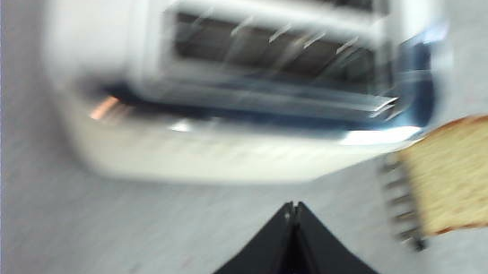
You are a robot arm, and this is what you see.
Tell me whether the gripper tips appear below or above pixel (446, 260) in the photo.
above
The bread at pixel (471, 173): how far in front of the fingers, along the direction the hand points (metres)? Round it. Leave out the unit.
0.25
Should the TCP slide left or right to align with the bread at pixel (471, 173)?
right
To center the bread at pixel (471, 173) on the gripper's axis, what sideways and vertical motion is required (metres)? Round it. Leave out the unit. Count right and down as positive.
(0.18, 0.11)
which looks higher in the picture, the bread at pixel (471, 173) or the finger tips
the bread at pixel (471, 173)
